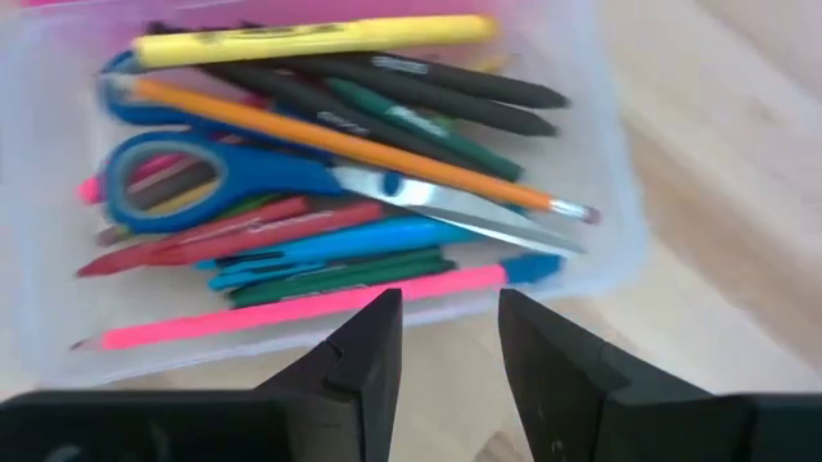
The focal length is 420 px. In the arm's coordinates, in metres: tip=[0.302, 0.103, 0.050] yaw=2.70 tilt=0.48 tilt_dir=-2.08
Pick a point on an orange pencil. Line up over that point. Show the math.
Orange pencil: pixel (212, 108)
Spot straight below the gripper: (433, 298)
Error right in the image ≈ -0.080 m
Error up in the image ≈ 0.067 m
Image right, in the arm's axes = (cos(yaw), sin(yaw)) = (cos(2.70), sin(2.70)) = (-0.904, 0.427)
Image up, in the arm's axes = (-sin(yaw), cos(yaw)) = (-0.427, -0.904)
Move = error right × image right + error up × image up = -0.080 × (-0.904, 0.427) + 0.067 × (-0.427, -0.904) = (0.044, -0.095) m
Target = tip + move = (0.302, 0.103) + (0.044, -0.095) = (0.346, 0.008) m
Length of the move = √(0.044² + (-0.095)²) = 0.105 m
Already lined up (within 0.02 m)? 0.105 ≥ 0.02, so no
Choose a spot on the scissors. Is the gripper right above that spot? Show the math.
Scissors: pixel (254, 171)
Spot straight below the gripper: (433, 298)
Error right in the image ≈ -0.067 m
Error up in the image ≈ 0.047 m
Image right, in the arm's axes = (cos(yaw), sin(yaw)) = (cos(2.70), sin(2.70)) = (-0.904, 0.427)
Image up, in the arm's axes = (-sin(yaw), cos(yaw)) = (-0.427, -0.904)
Move = error right × image right + error up × image up = -0.067 × (-0.904, 0.427) + 0.047 × (-0.427, -0.904) = (0.040, -0.071) m
Target = tip + move = (0.302, 0.103) + (0.040, -0.071) = (0.342, 0.032) m
Length of the move = √(0.040² + (-0.071)²) = 0.081 m
Lined up (within 0.02 m)? 0.081 ≥ 0.02, so no
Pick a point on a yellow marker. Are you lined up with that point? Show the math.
Yellow marker: pixel (392, 32)
Spot straight below the gripper: (433, 298)
Error right in the image ≈ -0.017 m
Error up in the image ≈ 0.097 m
Image right, in the arm's axes = (cos(yaw), sin(yaw)) = (cos(2.70), sin(2.70)) = (-0.904, 0.427)
Image up, in the arm's axes = (-sin(yaw), cos(yaw)) = (-0.427, -0.904)
Move = error right × image right + error up × image up = -0.017 × (-0.904, 0.427) + 0.097 × (-0.427, -0.904) = (-0.026, -0.095) m
Target = tip + move = (0.302, 0.103) + (-0.026, -0.095) = (0.276, 0.008) m
Length of the move = √((-0.026)² + (-0.095)²) = 0.098 m
Lined up (within 0.02 m)? 0.098 ≥ 0.02, so no
